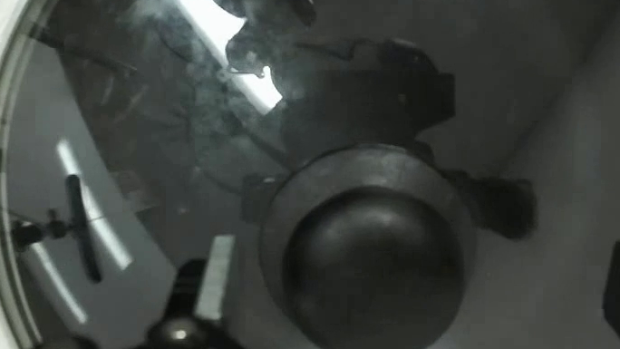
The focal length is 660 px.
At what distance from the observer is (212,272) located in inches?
5.33

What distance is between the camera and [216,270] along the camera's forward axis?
138mm

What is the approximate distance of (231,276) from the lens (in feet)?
0.45

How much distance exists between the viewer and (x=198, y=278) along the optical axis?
5.42 inches

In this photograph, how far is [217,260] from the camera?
0.14 meters

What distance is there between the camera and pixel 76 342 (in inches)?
4.20
